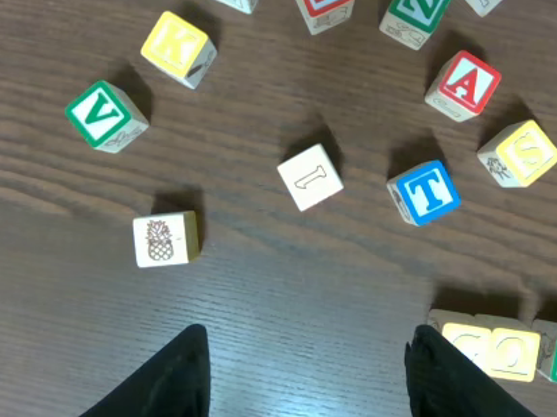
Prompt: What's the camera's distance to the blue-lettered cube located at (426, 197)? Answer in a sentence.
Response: Looking through the camera, the blue-lettered cube located at (426, 197) is about 25.9 centimetres away.

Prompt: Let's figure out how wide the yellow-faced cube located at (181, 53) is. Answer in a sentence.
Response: The yellow-faced cube located at (181, 53) is approximately 3.8 centimetres in width.

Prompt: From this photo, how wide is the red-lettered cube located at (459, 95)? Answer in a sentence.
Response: The red-lettered cube located at (459, 95) measures 3.2 centimetres across.

